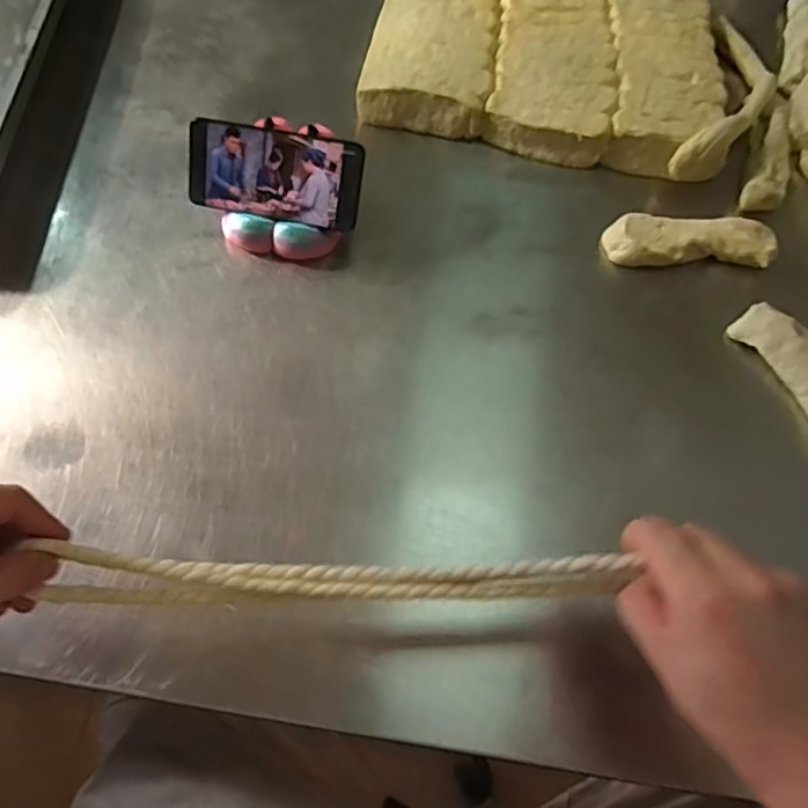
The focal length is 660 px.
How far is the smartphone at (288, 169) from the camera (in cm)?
58.5
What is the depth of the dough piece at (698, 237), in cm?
59.3
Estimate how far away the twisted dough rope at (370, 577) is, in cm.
39.3
